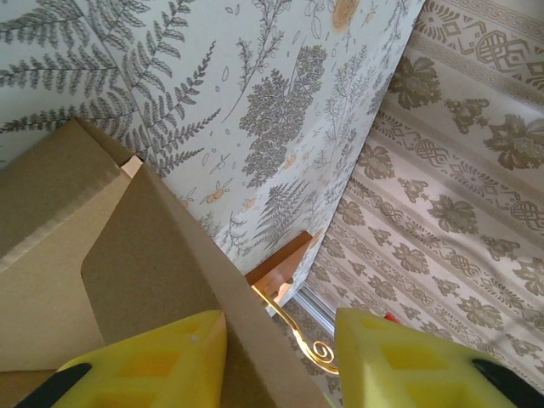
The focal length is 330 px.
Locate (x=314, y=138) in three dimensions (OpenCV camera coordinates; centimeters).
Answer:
(4.1, -6.8, 34.0)

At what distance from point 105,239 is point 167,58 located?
9.0 cm

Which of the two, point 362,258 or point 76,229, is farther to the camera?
point 362,258

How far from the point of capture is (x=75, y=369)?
0.204 feet

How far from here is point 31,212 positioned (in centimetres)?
11.9

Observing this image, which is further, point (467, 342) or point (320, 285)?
point (320, 285)

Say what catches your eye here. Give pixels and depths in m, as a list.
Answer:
- wooden stand (280,263): 0.499 m

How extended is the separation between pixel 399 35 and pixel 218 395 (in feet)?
1.18

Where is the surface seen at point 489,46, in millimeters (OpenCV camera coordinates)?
(211, -156, 323)

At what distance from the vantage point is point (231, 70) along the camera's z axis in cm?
18.9

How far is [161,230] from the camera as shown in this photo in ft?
0.43

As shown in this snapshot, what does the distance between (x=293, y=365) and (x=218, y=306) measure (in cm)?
2.8

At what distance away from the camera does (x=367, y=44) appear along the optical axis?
0.29 meters

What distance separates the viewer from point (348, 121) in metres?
0.38

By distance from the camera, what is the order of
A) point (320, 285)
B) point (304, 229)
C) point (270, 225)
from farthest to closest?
point (320, 285) → point (304, 229) → point (270, 225)

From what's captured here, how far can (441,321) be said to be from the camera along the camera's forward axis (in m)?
0.62

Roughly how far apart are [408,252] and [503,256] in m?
0.15

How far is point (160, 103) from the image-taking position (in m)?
0.17
